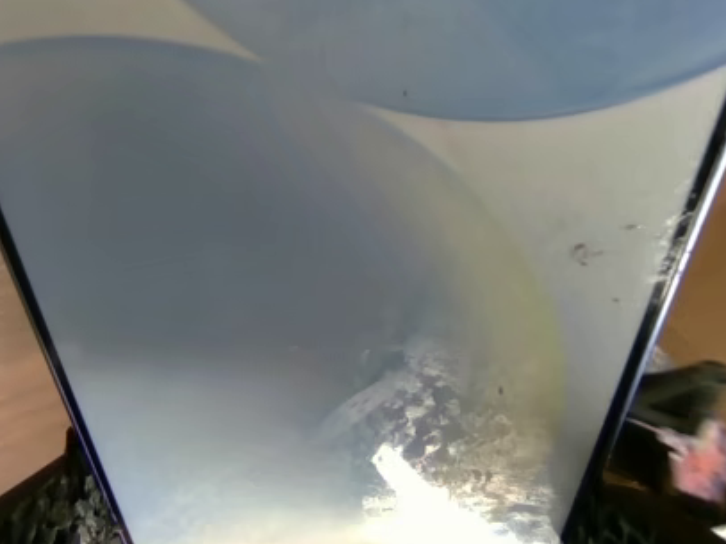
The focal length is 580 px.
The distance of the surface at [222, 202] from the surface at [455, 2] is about 1.2 in.
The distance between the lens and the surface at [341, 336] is 2.9 in.
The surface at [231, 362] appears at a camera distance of 3.0 in.
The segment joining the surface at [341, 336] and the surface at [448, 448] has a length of 1.0 in.
